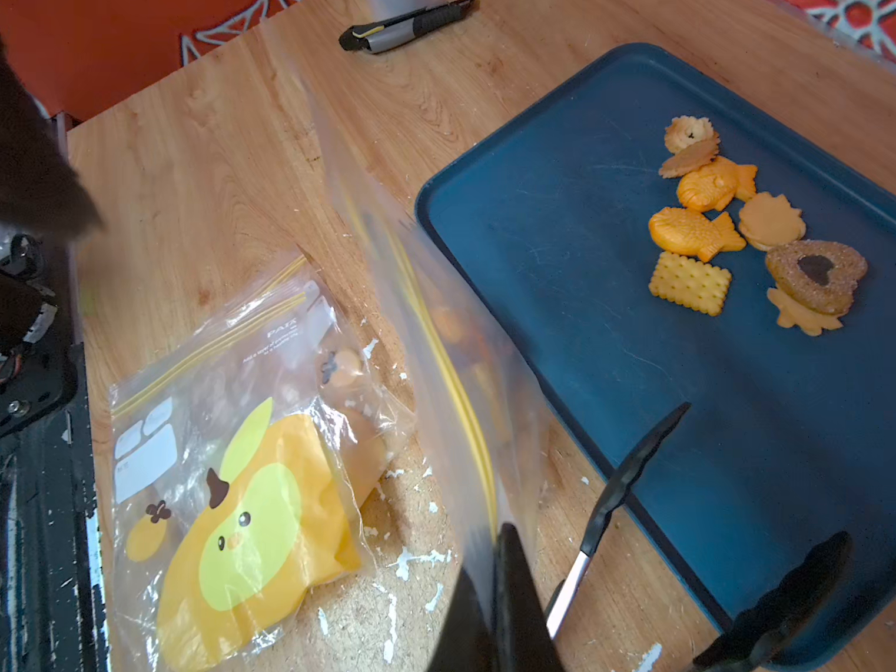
Which half of the photo could be discarded by mistake without losing the part of the dark blue tray at pixel (866,429), right or left?
(a) left (b) right
(a) left

If this image were projected onto a see-through screen, is the orange fish cookie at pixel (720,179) on the left or right for viewers behind the screen?
(a) right (b) left
(b) left

